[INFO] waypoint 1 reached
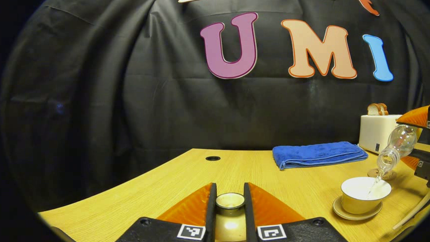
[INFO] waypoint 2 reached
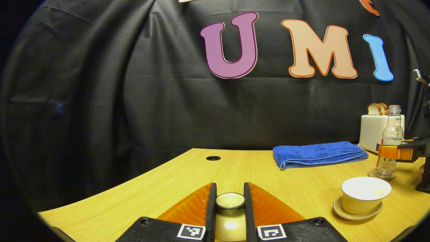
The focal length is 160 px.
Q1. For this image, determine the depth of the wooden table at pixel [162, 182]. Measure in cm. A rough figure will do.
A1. 34

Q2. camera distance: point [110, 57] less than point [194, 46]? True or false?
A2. True.

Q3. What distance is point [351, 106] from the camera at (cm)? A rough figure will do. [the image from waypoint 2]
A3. 49

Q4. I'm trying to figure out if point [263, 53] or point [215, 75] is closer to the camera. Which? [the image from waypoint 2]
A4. point [263, 53]

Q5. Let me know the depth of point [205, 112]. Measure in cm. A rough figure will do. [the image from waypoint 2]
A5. 70

